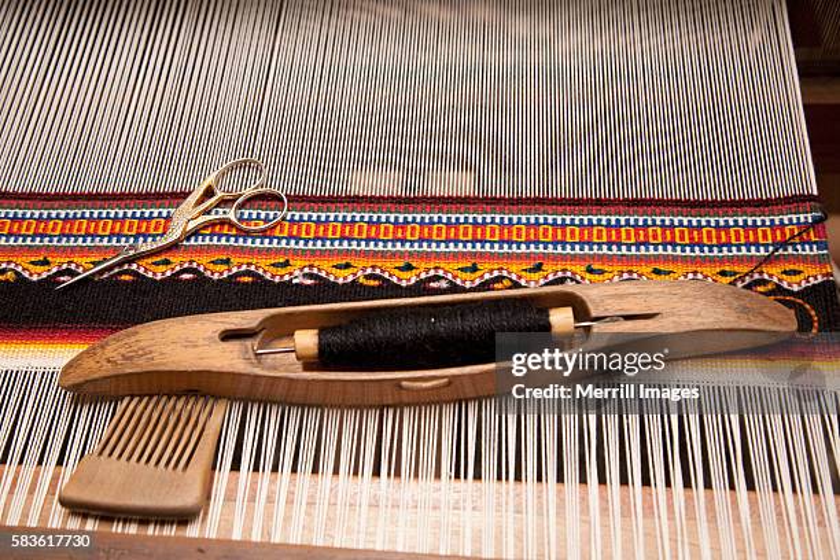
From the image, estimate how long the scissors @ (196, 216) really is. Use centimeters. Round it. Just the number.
11
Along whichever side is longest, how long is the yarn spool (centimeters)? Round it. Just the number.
11
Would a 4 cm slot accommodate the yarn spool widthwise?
yep
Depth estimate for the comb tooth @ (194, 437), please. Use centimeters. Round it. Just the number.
46
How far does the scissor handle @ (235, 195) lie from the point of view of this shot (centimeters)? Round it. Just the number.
52
